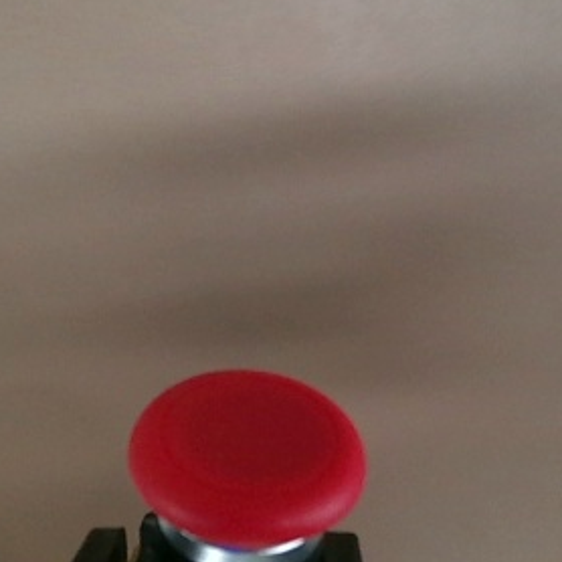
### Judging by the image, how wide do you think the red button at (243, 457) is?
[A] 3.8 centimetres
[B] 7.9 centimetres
A

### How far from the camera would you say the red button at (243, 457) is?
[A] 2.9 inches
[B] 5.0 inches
B

